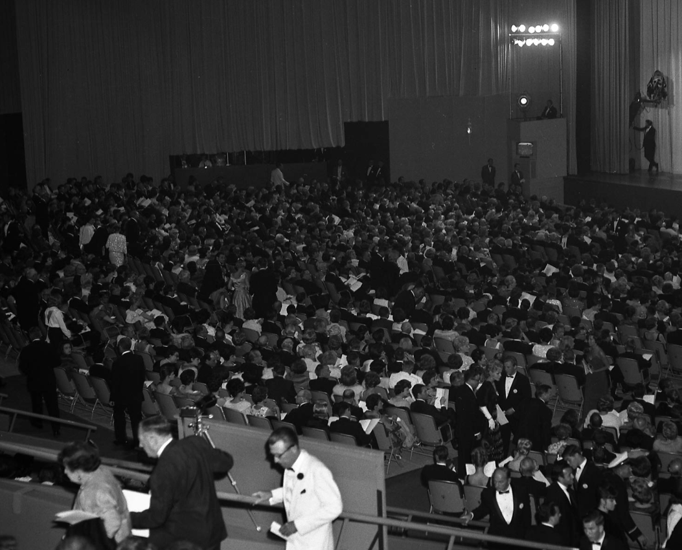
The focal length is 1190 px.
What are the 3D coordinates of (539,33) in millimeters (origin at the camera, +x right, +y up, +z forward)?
(4933, 6010, 29006)

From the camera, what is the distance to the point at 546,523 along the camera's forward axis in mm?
7802

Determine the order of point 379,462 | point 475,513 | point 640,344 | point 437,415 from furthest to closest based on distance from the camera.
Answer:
point 640,344 > point 437,415 > point 475,513 > point 379,462

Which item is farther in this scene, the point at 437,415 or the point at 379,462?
the point at 437,415

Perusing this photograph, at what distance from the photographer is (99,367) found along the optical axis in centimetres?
1234

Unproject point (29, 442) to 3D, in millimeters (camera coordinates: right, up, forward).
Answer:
(-2273, -1219, 8978)

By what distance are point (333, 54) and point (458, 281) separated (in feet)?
46.4

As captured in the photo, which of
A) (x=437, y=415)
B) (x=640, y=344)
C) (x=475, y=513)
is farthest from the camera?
(x=640, y=344)

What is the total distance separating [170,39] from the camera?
27.6 m

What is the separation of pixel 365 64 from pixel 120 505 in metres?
24.0

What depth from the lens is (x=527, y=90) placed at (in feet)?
95.6

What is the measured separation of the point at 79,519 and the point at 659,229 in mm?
15321

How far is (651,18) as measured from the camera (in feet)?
93.0

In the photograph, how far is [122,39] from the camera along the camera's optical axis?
2727cm

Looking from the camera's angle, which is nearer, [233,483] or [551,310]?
[233,483]

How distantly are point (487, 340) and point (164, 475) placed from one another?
8.01 metres

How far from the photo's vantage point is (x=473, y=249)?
720 inches

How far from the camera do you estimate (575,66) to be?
28948 millimetres

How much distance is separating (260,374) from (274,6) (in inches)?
708

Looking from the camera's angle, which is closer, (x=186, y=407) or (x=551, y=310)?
(x=186, y=407)

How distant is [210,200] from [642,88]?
40.3 feet

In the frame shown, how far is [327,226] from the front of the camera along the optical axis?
64.1 ft

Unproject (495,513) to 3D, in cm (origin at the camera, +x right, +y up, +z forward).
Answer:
(105, -161, 807)
